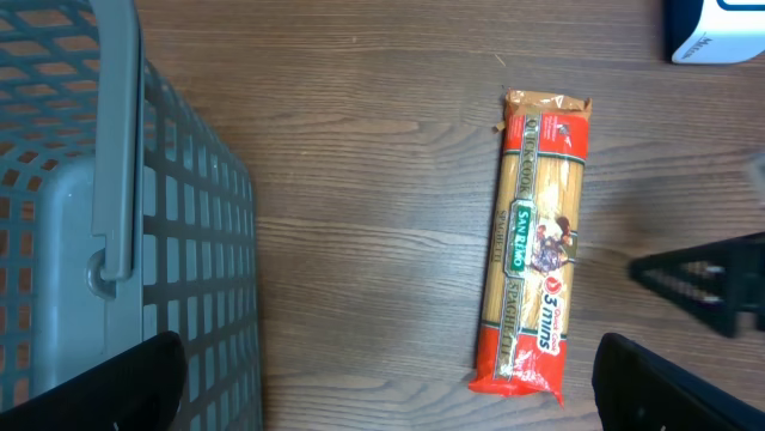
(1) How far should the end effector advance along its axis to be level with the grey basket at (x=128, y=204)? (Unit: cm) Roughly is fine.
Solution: 8 centimetres
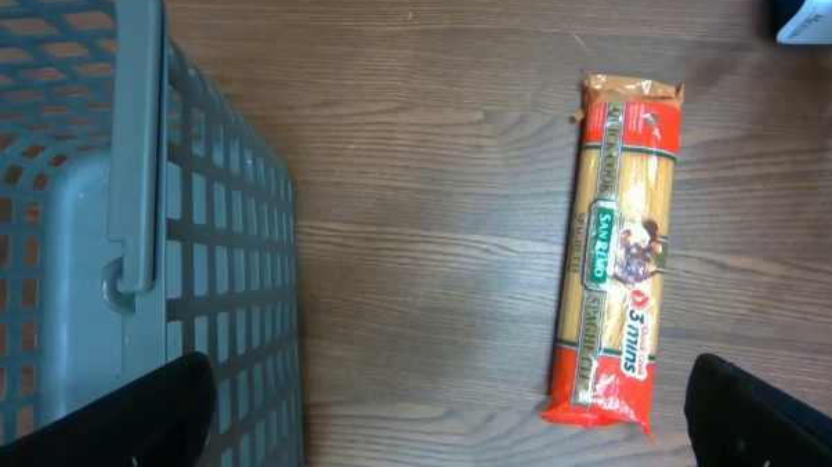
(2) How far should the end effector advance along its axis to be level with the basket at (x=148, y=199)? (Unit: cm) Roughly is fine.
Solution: 8 centimetres
